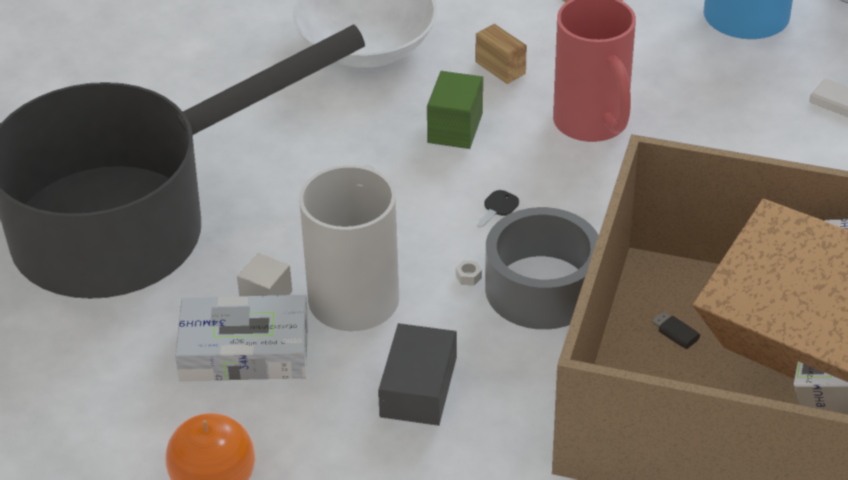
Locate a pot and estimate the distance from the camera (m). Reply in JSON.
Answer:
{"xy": [118, 167], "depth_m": 1.586}

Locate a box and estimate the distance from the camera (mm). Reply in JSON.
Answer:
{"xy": [417, 374], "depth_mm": 1361}

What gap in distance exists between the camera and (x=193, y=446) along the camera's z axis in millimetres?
1280

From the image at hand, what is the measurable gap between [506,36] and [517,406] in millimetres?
426

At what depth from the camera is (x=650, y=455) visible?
1283mm

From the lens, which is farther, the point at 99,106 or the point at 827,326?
the point at 99,106

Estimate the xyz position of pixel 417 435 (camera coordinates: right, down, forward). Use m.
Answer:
(-0.005, 0.149, 1.359)

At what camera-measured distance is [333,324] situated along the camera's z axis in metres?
1.439

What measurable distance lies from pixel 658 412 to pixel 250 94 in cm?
47.0

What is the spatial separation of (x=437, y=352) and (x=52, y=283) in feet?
1.094

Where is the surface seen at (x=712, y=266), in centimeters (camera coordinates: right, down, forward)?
(24.0, 2.2, 148.3)

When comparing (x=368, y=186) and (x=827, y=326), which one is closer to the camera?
(x=827, y=326)

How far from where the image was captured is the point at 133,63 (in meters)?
1.702

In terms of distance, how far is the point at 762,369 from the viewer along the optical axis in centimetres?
139.8

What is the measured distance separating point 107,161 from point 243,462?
1.322 ft

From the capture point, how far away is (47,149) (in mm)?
1549

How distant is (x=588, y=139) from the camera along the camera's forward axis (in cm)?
160.4

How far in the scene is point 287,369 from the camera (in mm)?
1395

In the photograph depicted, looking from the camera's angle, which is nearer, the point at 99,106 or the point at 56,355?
the point at 56,355
